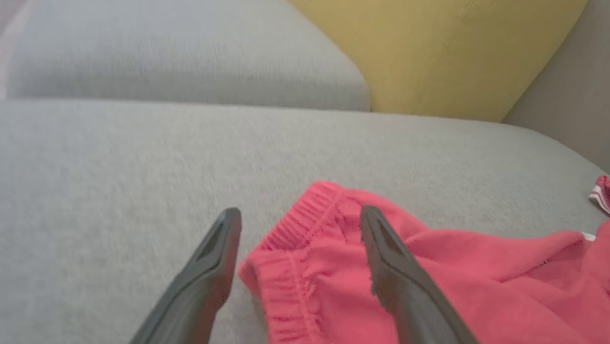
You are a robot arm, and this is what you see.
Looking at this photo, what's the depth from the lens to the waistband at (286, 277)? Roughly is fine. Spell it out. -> Eleven centimetres.
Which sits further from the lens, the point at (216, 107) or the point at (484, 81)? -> The point at (484, 81).
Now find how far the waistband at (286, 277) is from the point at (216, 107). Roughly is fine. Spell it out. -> Twenty-three centimetres.
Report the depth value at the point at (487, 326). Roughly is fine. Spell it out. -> Thirteen centimetres.
